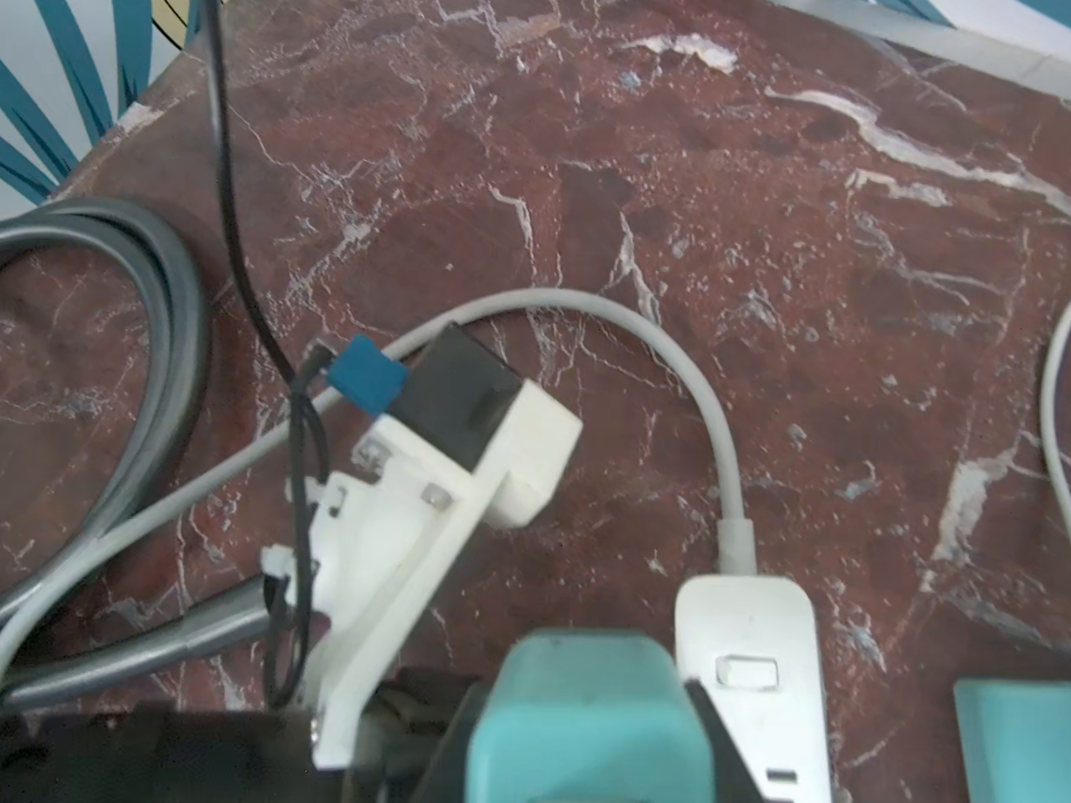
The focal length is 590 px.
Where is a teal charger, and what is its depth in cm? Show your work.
Location: (588, 732)
Endpoints: (467, 769), (713, 769)
Apparent size = 713 - 467 = 246 px
True size ≈ 2.5 cm
Distance = focal length * true size / apparent size = 590 * 2.5 / 246 = 6.0 cm
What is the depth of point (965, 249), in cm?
22.3
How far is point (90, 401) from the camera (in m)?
0.282
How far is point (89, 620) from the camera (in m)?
0.242
